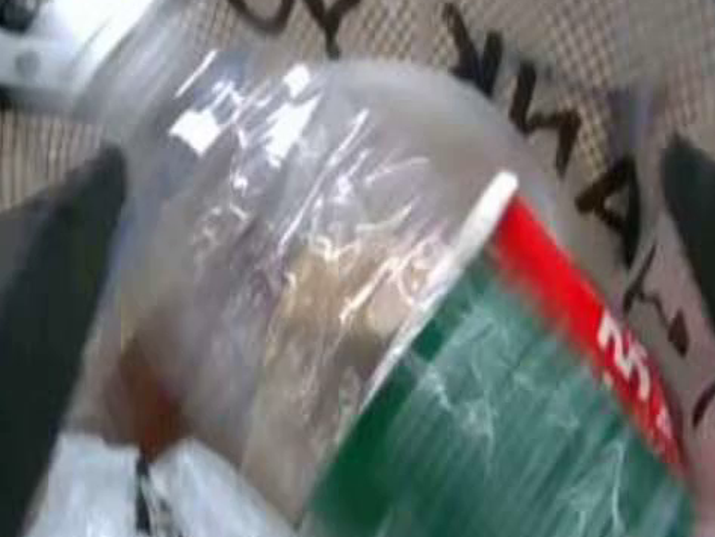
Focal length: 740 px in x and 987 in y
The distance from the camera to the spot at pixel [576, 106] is 0.209 meters.
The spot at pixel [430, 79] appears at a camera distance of 0.224 meters.
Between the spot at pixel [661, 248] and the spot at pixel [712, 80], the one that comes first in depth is the spot at pixel [712, 80].
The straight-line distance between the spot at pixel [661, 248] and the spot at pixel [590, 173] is 0.027 meters.
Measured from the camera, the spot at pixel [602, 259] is 0.219 meters away.
